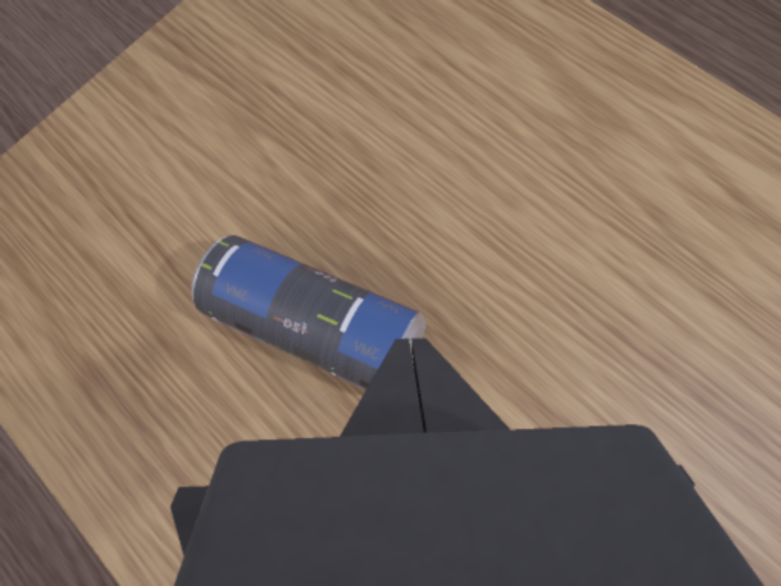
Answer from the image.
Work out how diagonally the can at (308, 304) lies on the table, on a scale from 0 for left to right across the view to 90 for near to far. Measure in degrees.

about 25°

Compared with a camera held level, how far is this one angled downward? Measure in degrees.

about 73°

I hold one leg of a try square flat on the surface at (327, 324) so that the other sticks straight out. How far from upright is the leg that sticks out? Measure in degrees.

about 10°

